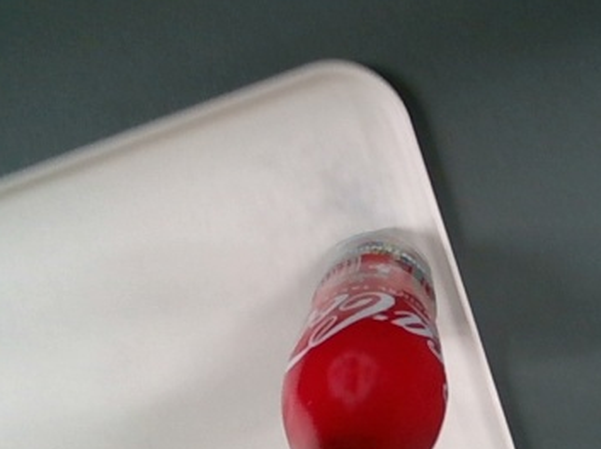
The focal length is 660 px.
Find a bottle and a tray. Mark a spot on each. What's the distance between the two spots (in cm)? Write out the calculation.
Bottle: pixel (365, 392), depth ≈ 18.1 cm
Tray: pixel (89, 334), depth ≈ 32.9 cm
Difference across the image ≈ 14.3 cm
Depth difference = 32.9 - 18.1 = 14.8 cm
Distance = √(difference across the image² + depth difference²) = √(14.3² + 14.8²) = 20.6 cm
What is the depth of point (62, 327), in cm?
32.9
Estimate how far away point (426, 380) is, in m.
0.195
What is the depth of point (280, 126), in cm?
29.7
